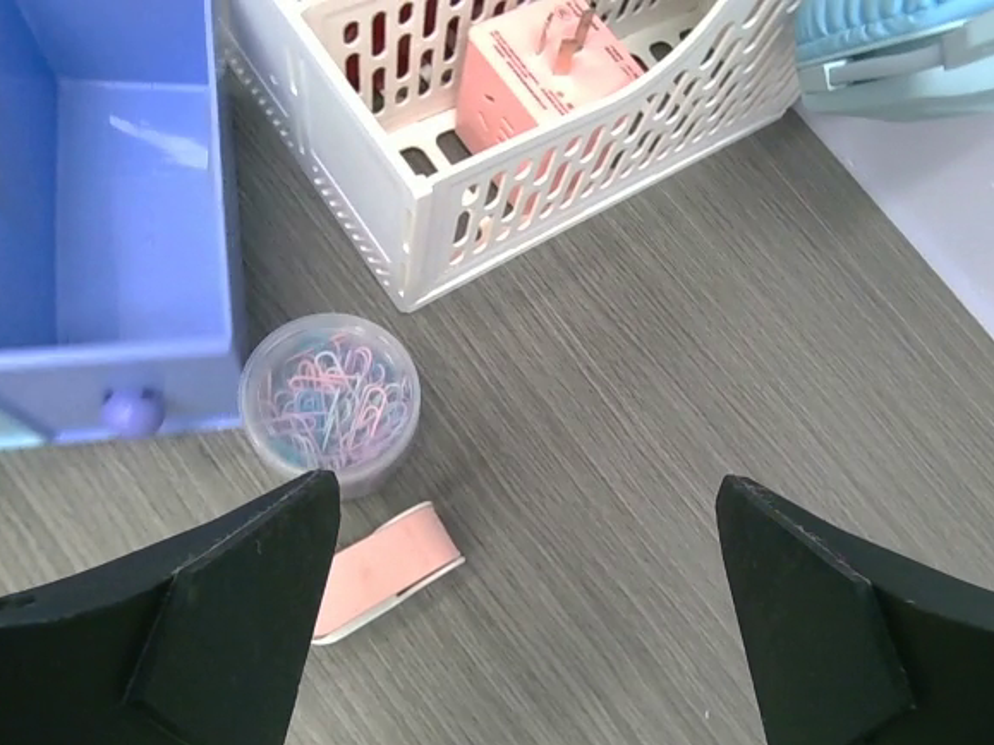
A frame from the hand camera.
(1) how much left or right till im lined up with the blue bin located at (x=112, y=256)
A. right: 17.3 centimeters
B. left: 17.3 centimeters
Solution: B
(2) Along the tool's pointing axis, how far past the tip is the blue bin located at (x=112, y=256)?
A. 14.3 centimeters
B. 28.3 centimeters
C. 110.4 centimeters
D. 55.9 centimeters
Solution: A
